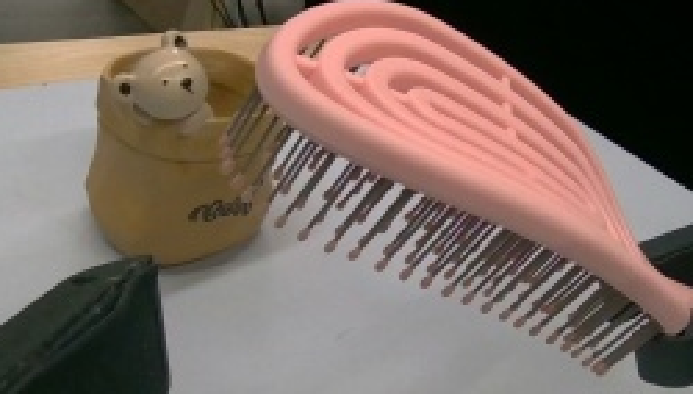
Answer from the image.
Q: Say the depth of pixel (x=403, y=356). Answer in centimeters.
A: Approximately 27.4 cm
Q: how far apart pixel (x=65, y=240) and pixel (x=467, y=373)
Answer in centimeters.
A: Approximately 19.6 cm
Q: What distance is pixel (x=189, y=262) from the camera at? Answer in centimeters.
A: Approximately 28.6 cm
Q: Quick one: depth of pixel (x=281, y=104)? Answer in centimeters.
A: Approximately 11.1 cm
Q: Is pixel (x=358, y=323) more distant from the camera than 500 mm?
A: Nope
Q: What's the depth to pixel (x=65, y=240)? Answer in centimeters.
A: Approximately 28.6 cm
